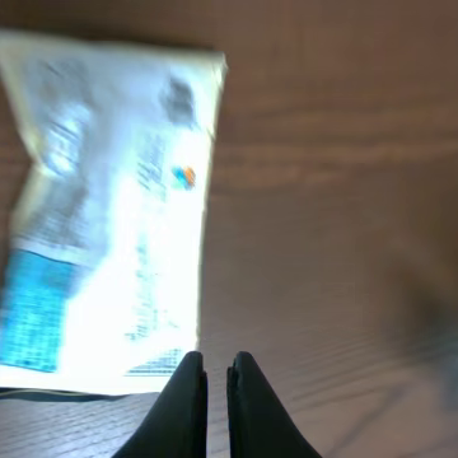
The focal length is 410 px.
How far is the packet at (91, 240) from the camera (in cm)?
24.8
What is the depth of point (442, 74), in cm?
34.7
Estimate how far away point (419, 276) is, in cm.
34.3
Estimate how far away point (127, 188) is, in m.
0.246
